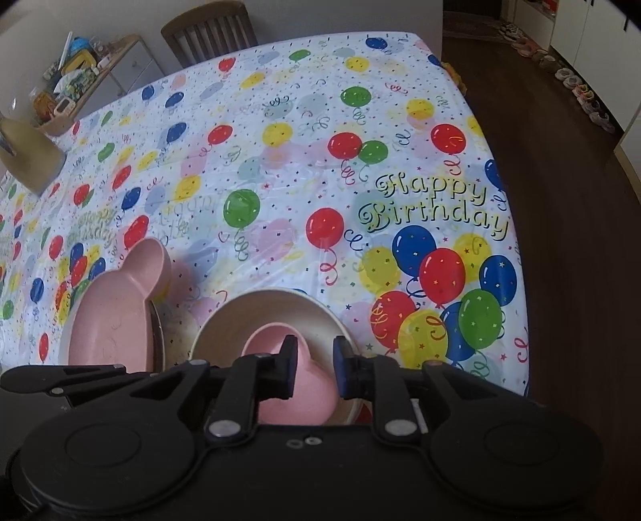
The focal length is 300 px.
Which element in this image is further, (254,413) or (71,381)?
(71,381)

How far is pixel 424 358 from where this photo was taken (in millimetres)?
235

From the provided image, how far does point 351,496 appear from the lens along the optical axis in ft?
0.13

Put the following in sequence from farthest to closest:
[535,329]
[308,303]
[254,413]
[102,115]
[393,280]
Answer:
[535,329]
[102,115]
[393,280]
[308,303]
[254,413]

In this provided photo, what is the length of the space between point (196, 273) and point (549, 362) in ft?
3.68

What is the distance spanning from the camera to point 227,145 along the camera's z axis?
379mm

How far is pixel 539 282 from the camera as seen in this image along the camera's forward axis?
0.89m

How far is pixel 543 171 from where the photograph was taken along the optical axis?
1.04 meters

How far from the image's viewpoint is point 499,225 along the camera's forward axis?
259mm

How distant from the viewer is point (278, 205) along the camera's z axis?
32.1 cm

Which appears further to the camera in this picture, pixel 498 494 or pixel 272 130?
pixel 272 130

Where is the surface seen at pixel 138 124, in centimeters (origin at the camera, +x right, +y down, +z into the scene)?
(-35.9, -30.2, 47.7)

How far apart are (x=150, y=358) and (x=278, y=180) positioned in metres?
0.23

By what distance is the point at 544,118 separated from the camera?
3.751 ft

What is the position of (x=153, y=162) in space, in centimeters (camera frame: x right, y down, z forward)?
(-26.1, -18.0, 40.9)

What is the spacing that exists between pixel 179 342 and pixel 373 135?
0.33 m

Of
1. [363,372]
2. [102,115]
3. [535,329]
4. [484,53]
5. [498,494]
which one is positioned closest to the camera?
[498,494]

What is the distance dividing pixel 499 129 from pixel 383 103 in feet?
4.16

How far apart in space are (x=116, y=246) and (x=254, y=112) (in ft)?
0.93

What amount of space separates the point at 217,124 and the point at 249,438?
45.9cm

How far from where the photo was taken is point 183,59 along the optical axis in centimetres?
100.1

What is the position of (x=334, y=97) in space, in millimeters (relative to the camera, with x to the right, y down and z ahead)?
(29, -249, 373)
